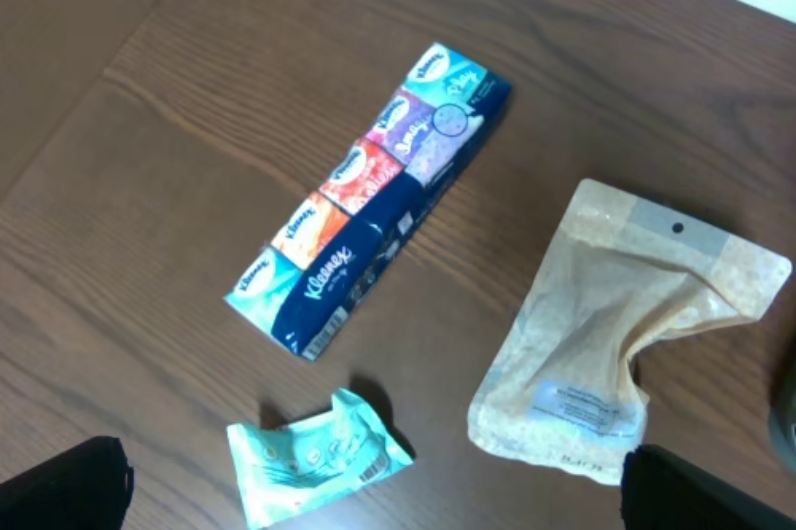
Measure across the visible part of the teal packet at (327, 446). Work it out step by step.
Physical size ≈ 11.4 cm
Edge pixels: (237, 480), (386, 425)
Size in pixels = √((386 − 237)² + (480 − 425)²) = 159 px
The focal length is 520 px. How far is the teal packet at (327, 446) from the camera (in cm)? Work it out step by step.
Distance = focal length × physical size / size in pixels = 520 × 11.4 / 159 = 37.3 cm
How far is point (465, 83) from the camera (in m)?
0.403
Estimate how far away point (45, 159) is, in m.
0.493
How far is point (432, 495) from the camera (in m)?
0.389
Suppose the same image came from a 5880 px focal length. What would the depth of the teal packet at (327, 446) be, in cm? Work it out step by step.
Distance = focal length × physical size / size in pixels = 5880 × 11.4 / 159 = 421.6 cm
